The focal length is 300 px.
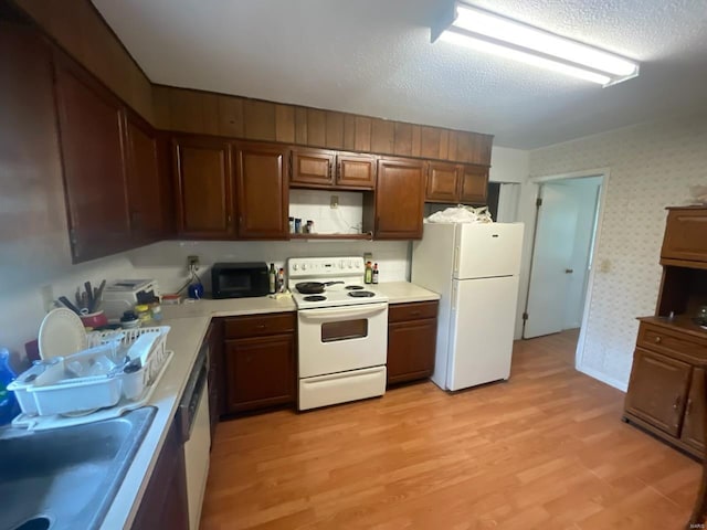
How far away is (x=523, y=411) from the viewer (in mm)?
2494

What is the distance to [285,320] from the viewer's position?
2.28 metres

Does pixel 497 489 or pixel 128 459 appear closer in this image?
pixel 128 459

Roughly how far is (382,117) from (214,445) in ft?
9.42

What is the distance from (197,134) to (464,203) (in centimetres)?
251

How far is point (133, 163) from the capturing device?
1.67m

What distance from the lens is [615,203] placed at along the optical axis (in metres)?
2.83

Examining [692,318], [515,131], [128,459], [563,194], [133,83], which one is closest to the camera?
[128,459]

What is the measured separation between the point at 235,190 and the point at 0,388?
5.49ft

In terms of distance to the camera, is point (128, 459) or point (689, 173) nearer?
point (128, 459)

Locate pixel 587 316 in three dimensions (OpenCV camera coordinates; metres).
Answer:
(2.43, 0.53, 3.10)

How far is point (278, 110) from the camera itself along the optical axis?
2.33 m

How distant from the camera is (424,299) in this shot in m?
2.71

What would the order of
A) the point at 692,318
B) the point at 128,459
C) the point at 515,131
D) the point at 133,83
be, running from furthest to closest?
the point at 515,131, the point at 692,318, the point at 133,83, the point at 128,459

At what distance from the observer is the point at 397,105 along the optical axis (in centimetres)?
233

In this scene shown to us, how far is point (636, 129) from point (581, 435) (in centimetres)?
264

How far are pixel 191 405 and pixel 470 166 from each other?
119 inches

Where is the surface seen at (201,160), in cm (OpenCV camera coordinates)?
(-113, -78, 221)

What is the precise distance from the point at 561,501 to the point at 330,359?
64.7 inches

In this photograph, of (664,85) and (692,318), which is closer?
(664,85)

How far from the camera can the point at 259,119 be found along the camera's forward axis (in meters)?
2.29

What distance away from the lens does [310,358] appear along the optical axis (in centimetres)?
234

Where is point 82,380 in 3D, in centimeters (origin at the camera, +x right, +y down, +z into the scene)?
(-88, 37, 97)
